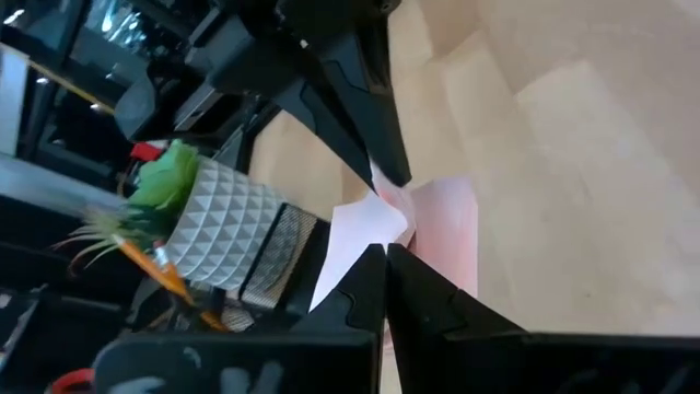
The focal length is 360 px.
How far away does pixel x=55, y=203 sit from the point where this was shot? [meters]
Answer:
Roughly 3.842 m from the viewpoint.
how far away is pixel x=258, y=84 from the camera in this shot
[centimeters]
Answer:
It's about 13.5 cm away.
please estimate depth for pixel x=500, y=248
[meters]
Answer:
Close to 0.218 m.
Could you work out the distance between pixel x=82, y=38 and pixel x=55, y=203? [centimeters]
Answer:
195.1 cm
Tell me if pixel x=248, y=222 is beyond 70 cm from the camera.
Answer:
No.
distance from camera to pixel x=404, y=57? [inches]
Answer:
It's 15.7 in away.
